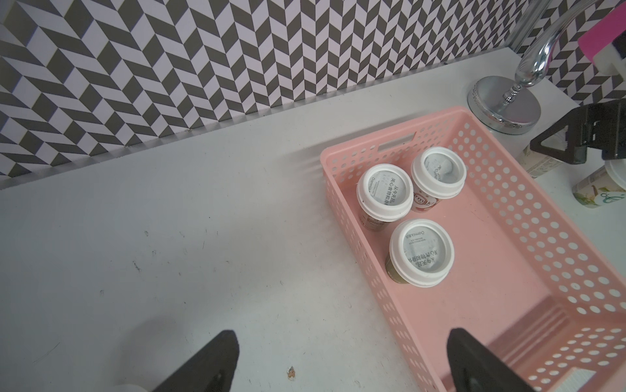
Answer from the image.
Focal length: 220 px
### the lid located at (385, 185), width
Just about 2.7 inches.

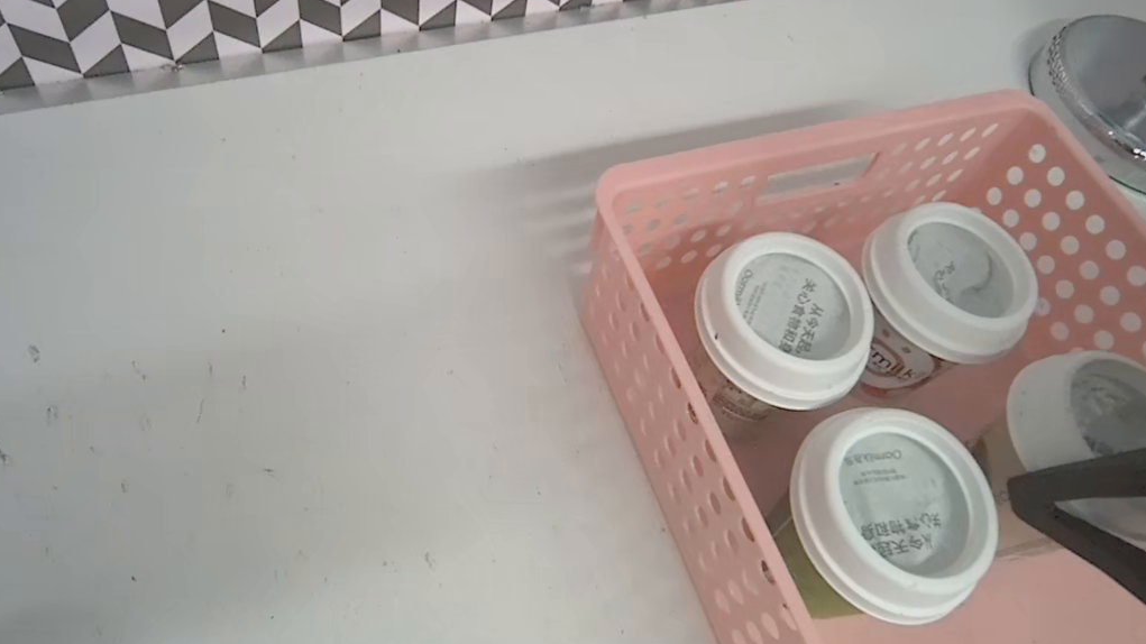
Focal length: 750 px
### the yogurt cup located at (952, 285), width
Just about 2.8 inches.

